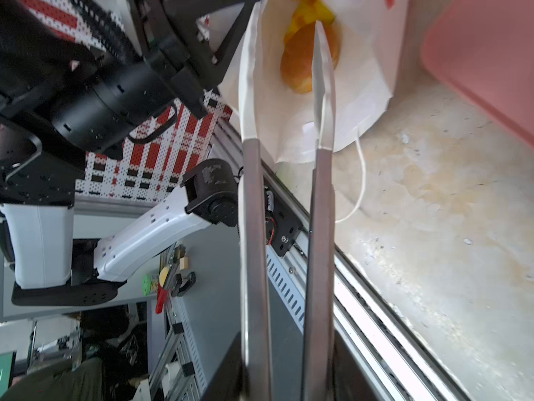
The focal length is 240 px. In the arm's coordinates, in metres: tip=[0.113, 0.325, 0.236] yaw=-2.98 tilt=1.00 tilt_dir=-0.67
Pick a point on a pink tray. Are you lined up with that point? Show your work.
Pink tray: at (531, 57)
Spot straight below the gripper: (441, 295)
Offset right in the image ≈ 0.097 m
Offset up in the image ≈ 0.195 m
Image right, in the arm's axes = (cos(yaw), sin(yaw)) = (cos(-2.98), sin(-2.98)) = (-0.987, -0.161)
Image up, in the arm's axes = (-sin(yaw), cos(yaw)) = (0.161, -0.987)
Move = offset right * image right + offset up * image up = 0.097 * (-0.987, -0.161) + 0.195 * (0.161, -0.987) = (-0.064, -0.208) m
Target = tip + move = (0.113, 0.325) + (-0.064, -0.208) = (0.049, 0.117) m
Distance to move = sqrt((-0.064)^2 + (-0.208)^2) = 0.218 m
Lined up (within 0.02 m)? 0.218 >= 0.02, so no
